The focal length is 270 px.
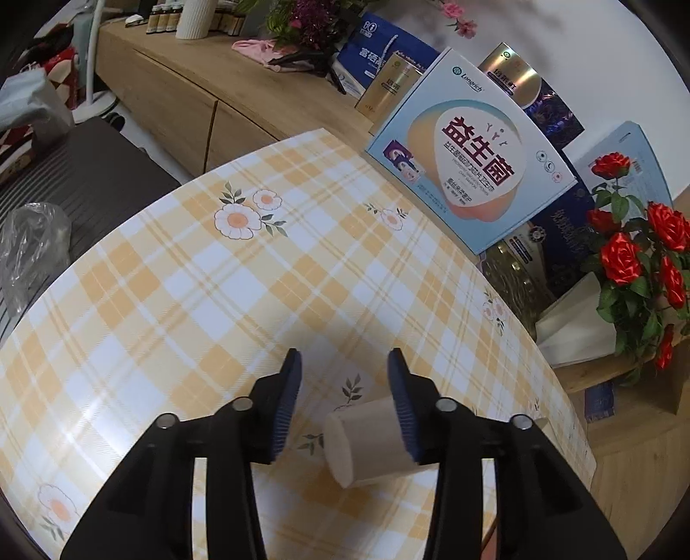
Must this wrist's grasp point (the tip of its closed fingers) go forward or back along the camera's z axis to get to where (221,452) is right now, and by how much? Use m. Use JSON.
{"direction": "back", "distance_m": 0.078}

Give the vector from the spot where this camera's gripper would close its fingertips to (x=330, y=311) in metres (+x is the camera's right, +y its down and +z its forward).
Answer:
(-0.010, -0.015, 0.073)

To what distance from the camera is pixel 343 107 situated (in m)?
0.464

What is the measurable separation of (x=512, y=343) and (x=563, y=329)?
0.529 ft

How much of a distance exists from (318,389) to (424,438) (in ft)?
0.383

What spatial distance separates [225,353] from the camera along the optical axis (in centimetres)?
15.1

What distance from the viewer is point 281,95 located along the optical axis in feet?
1.273

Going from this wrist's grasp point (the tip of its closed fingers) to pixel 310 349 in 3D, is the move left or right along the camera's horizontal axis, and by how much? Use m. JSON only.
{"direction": "left", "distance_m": 0.022}

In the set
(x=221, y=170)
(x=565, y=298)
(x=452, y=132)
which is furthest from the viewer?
(x=565, y=298)

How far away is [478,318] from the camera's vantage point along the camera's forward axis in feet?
0.998

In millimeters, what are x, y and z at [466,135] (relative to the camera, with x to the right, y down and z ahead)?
(181, -219, 311)

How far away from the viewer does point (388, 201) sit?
1.031 feet

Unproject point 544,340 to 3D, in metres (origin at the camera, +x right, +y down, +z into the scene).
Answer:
(0.398, 0.107, 0.404)

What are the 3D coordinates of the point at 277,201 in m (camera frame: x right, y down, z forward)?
(-0.059, -0.077, 0.227)

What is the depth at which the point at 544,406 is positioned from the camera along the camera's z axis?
1.041ft

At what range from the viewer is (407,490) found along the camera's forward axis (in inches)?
6.36

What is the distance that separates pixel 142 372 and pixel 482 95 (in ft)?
1.535

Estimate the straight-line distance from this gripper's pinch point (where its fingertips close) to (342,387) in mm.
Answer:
62

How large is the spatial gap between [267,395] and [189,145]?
1.917 feet

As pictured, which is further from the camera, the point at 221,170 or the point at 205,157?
the point at 205,157

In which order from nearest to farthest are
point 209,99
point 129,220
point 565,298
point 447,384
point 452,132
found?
1. point 129,220
2. point 447,384
3. point 452,132
4. point 209,99
5. point 565,298

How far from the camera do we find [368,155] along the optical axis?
407mm

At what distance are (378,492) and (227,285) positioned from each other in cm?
18.8

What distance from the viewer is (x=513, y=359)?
0.314m

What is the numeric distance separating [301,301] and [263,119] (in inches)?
12.41

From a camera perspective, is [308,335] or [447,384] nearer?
[308,335]

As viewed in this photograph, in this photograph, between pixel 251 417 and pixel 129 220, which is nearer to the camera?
pixel 251 417
